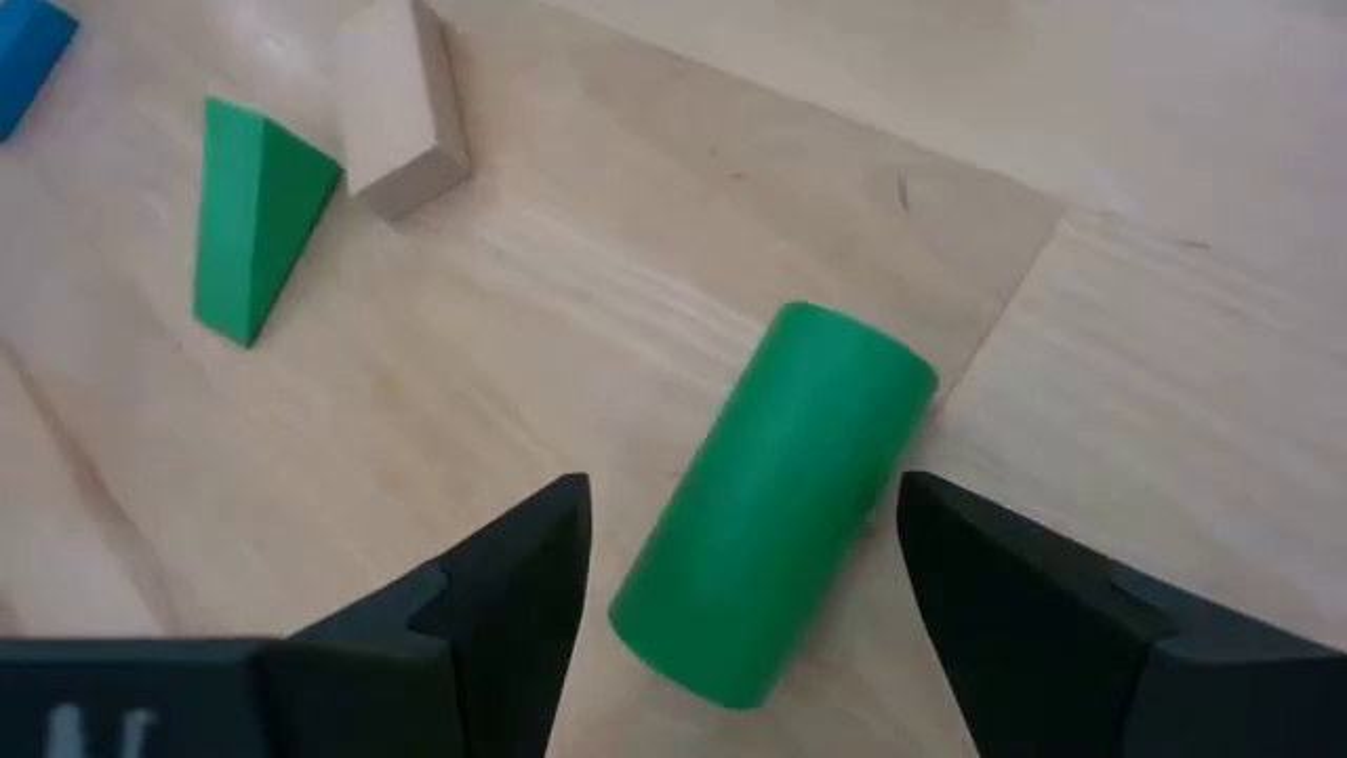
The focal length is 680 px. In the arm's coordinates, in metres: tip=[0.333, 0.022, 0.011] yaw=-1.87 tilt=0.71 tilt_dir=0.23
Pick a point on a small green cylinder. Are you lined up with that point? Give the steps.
Small green cylinder: pixel (777, 500)
Going straight down, the gripper lands at: (741, 496)
Offset right in the picture ≈ 0.008 m
Offset up in the picture ≈ -0.001 m
Picture right, in the arm's axes = (cos(yaw), sin(yaw)) = (cos(-1.87), sin(-1.87)) = (-0.295, -0.956)
Picture up, in the arm's axes = (-sin(yaw), cos(yaw)) = (0.956, -0.295)
Move = offset right × picture right + offset up × picture up = 0.008 × (-0.295, -0.956) + (-0.001) × (0.956, -0.295) = (-0.003, -0.007) m
New position = tip + move = (0.333, 0.022) + (-0.003, -0.007) = (0.330, 0.015) m
Length of the move = √((-0.003)² + (-0.007)²) = 0.008 m
Lined up (within 0.02 m)? 0.008 < 0.02, so yes
